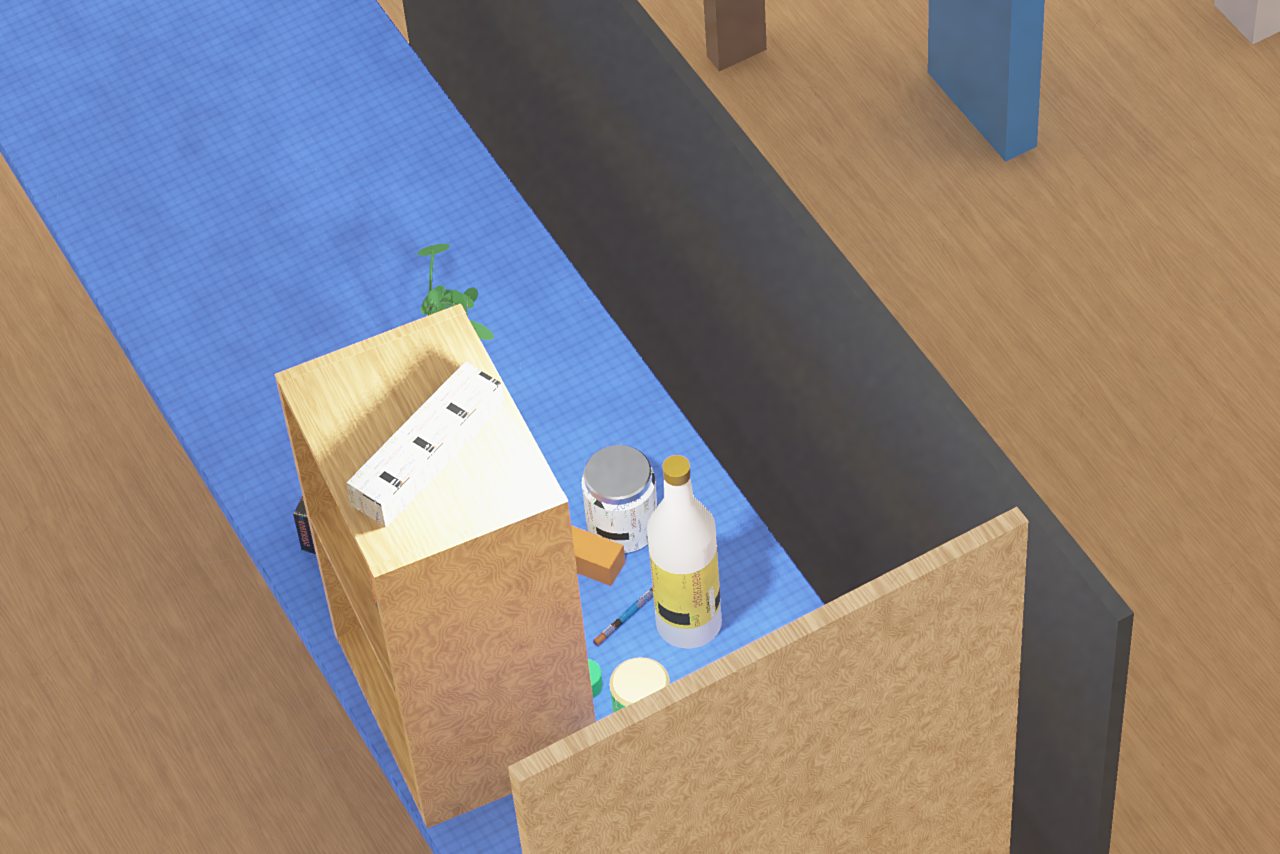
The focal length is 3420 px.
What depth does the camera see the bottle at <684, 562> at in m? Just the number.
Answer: 3.8
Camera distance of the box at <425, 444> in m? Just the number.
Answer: 3.5
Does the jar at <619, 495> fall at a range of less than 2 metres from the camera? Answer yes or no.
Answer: No.
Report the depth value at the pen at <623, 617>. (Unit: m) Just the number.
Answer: 3.9
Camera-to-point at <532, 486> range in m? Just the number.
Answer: 3.5
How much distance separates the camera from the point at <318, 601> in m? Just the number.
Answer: 4.0
